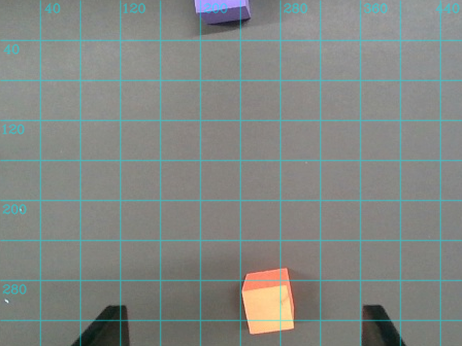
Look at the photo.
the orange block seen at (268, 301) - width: 66 mm.
